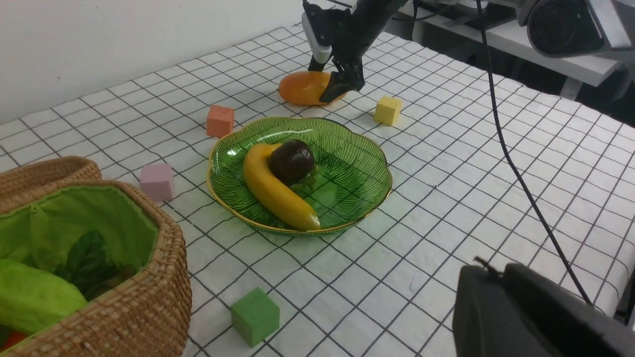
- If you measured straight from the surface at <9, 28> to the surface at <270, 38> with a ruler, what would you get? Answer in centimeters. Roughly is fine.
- That's roughly 55 centimeters.
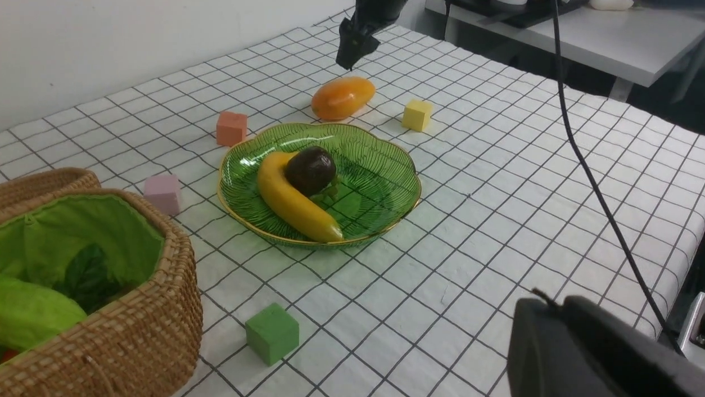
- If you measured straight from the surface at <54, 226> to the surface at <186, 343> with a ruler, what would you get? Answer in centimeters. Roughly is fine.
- That's roughly 16 centimeters.
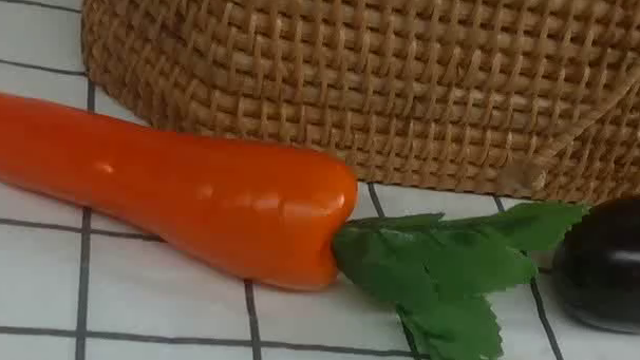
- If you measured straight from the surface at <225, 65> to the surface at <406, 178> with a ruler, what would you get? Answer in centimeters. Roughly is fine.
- That's roughly 8 centimeters.
